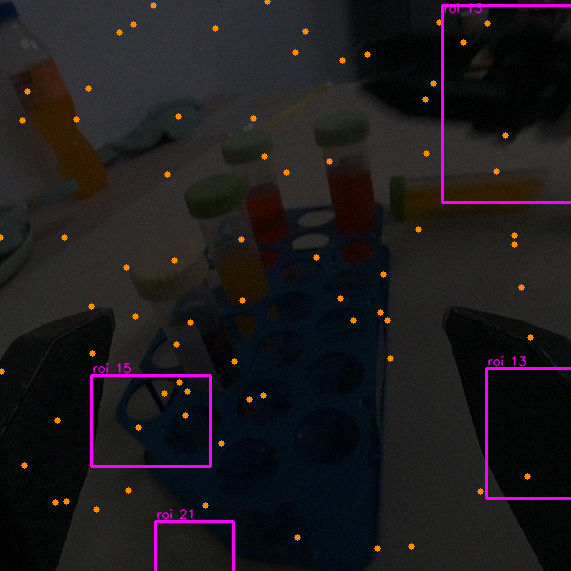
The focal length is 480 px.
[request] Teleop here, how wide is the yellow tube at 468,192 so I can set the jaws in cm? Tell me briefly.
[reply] The yellow tube at 468,192 is roughly 3.3 cm across.
